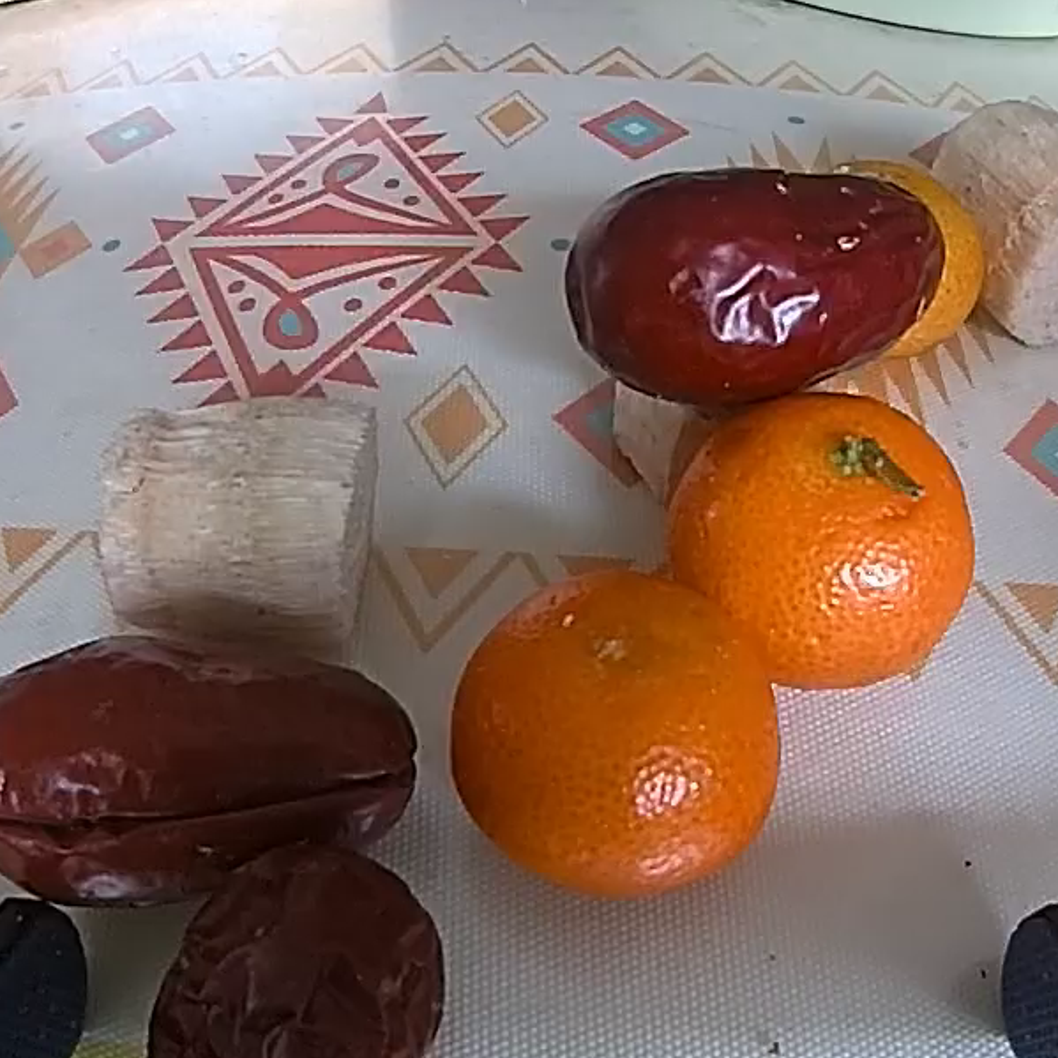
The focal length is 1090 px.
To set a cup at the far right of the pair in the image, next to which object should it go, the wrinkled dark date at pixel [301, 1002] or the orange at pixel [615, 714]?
the orange
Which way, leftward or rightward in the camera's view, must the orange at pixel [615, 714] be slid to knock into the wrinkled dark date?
leftward
